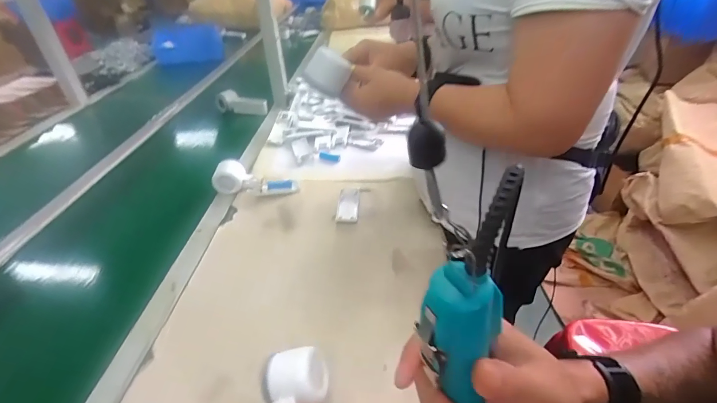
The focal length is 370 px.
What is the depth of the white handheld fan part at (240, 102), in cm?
113.1
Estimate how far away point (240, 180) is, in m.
0.73
